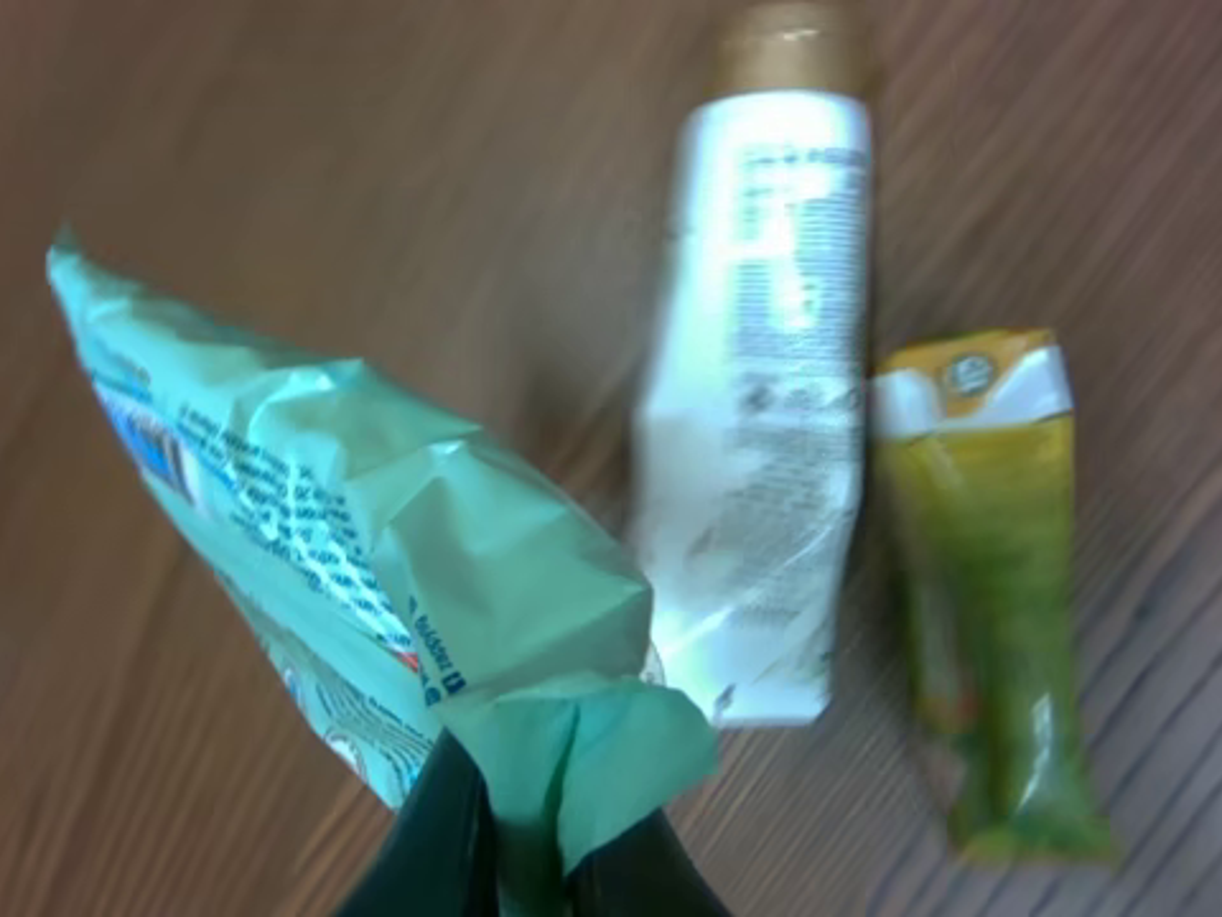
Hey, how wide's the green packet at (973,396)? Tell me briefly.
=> Something like 0.042m.
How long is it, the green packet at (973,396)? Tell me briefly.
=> I'd say 0.129m.
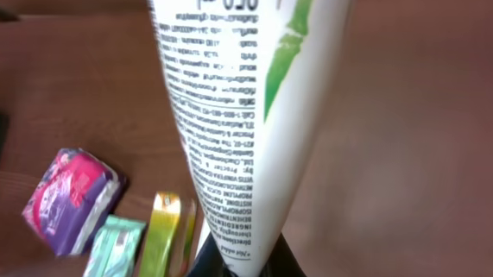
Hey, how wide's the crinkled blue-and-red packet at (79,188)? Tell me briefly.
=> Something like 0.125m.
